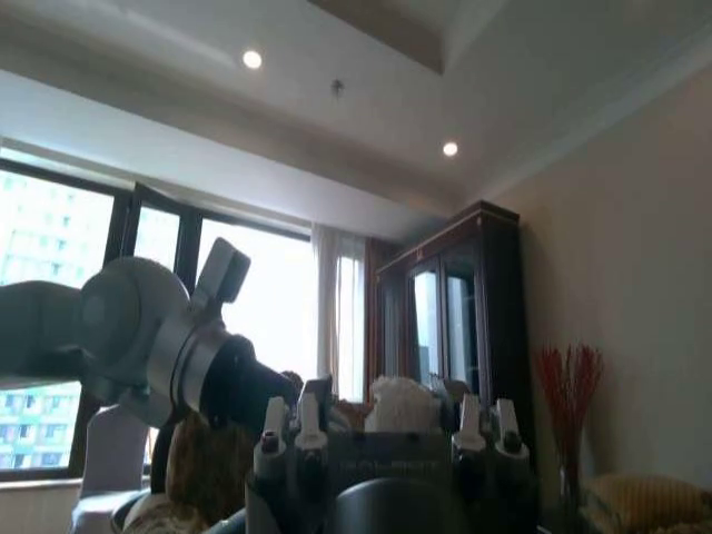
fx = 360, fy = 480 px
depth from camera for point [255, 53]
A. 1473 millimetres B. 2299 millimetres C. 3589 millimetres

B. 2299 millimetres

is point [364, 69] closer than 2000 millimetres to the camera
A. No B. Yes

A. No

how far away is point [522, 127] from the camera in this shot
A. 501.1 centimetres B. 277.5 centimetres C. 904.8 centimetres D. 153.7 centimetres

B. 277.5 centimetres

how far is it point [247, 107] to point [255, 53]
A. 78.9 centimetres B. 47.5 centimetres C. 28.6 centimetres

B. 47.5 centimetres

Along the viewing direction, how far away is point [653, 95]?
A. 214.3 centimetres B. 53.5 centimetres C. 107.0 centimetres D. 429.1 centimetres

A. 214.3 centimetres

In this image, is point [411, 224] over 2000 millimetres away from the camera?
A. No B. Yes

B. Yes

